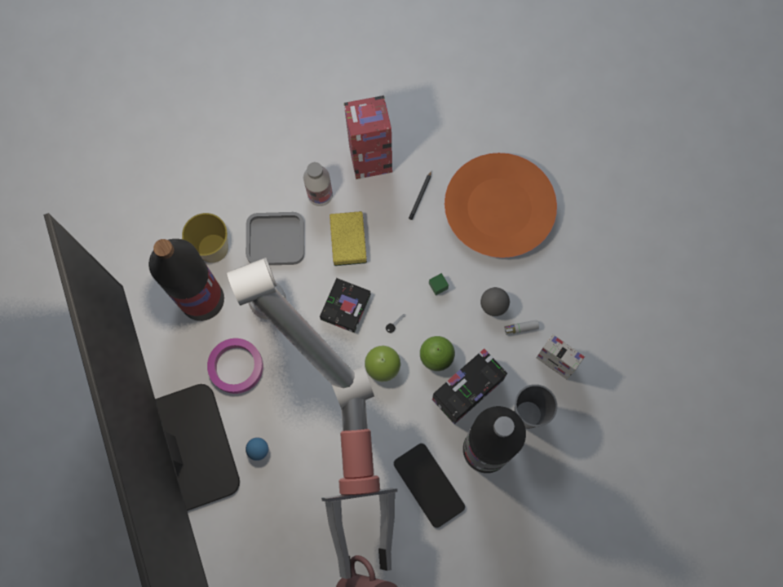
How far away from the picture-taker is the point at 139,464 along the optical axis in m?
1.32

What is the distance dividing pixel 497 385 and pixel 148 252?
29.10 inches

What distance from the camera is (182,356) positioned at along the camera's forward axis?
175.9 cm

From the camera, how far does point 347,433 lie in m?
1.50

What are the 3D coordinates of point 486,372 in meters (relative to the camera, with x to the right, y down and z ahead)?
(0.174, 0.146, 1.670)

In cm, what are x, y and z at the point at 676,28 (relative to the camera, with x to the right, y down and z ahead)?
(61.1, -56.7, 195.0)

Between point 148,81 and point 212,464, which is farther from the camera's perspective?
point 148,81

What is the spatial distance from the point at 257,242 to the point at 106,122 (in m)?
0.42

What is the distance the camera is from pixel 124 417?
4.366 ft

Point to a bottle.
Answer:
(186, 279)

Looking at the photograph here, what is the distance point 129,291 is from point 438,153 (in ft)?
2.23

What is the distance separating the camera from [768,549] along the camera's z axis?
1.65 meters

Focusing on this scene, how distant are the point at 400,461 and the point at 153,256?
58.3 cm

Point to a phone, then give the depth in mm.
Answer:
[429, 485], 1677 mm

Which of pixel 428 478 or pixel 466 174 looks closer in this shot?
pixel 428 478

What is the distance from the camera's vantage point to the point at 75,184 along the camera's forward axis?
186.2 centimetres

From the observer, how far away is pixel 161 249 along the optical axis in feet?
4.89

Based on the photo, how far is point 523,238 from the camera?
180.9cm
